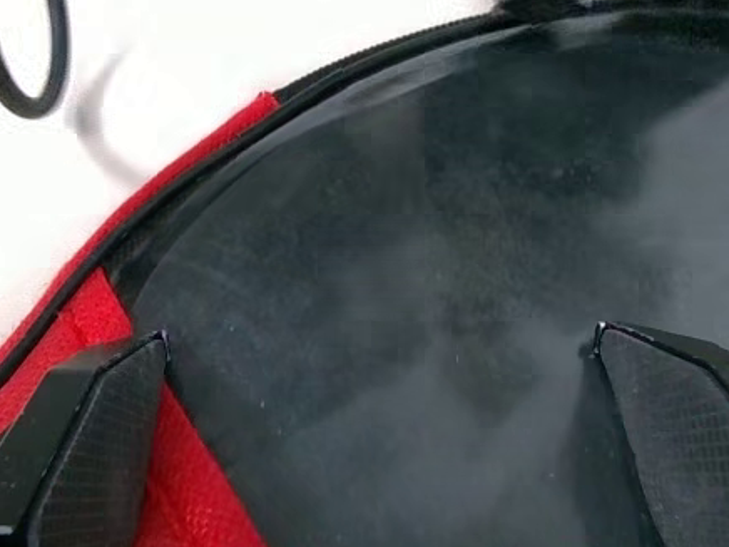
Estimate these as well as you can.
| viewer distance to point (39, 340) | 4.1 in |
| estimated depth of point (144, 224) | 4.6 in |
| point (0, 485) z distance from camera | 2.3 in |
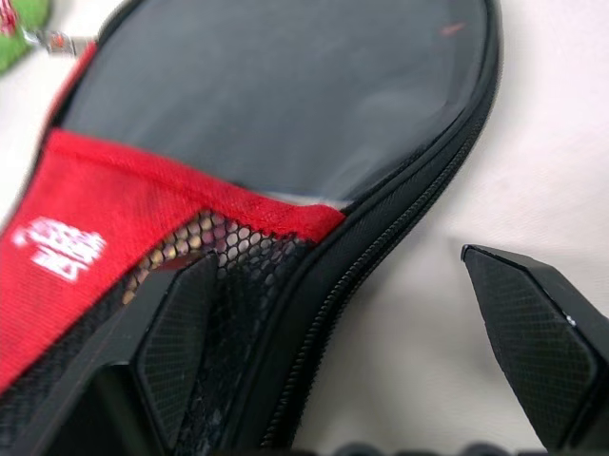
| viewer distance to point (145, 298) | 2.8 in |
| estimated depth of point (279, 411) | 3.4 in |
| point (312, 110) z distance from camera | 5.0 in |
